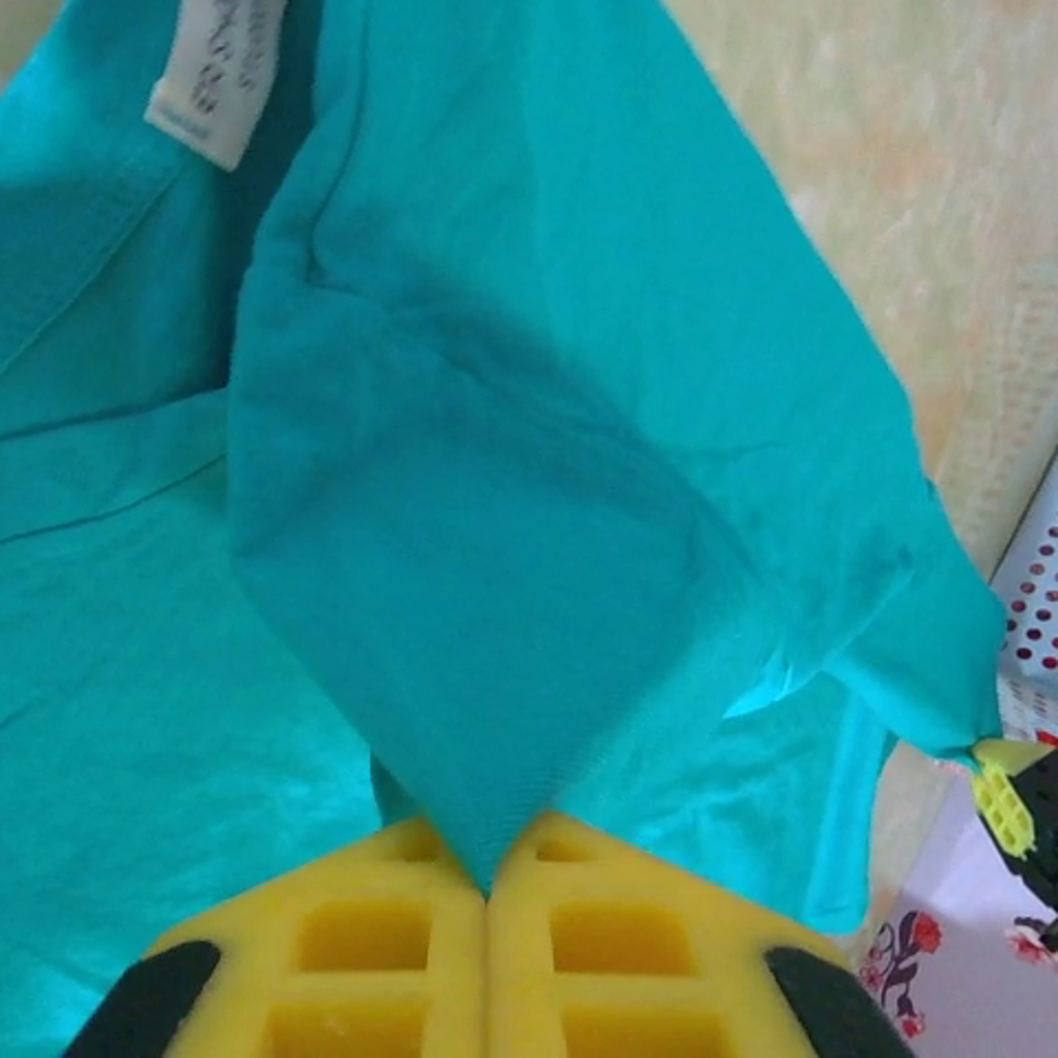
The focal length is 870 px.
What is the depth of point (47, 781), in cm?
15.3
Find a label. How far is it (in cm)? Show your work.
Location: (208, 98)
Opposite edges: (170, 57), (270, 90)
Size in pixels = √((270 - 170)² + (90 - 57)²) = 105 px
Physical size ≈ 1.7 cm
Distance = focal length · physical size / size in pixels = 870 · 1.7 / 105 = 14.1 cm
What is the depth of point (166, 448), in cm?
14.8
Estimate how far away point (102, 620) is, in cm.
15.2
